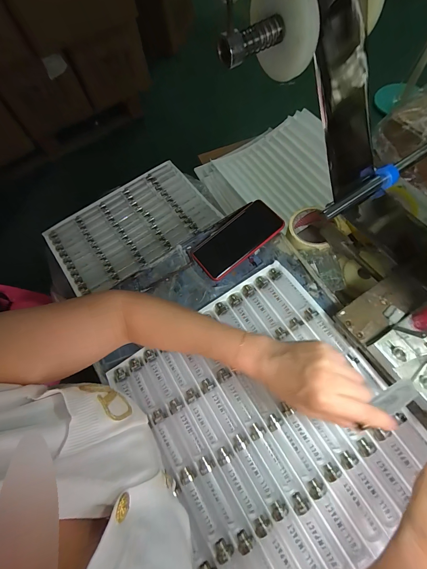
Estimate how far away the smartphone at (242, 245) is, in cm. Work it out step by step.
Opposite edges: (201, 268), (273, 210)
Actual span across the line of sight: about 16.8 cm
Apparent span = sqrt((273 - 201)^2 + (268 - 210)^2) = 92 px
Focal length: about 280 px
Distance = focal length * actual span / apparent span = 280 * 16.8 / 92 = 51.1 cm
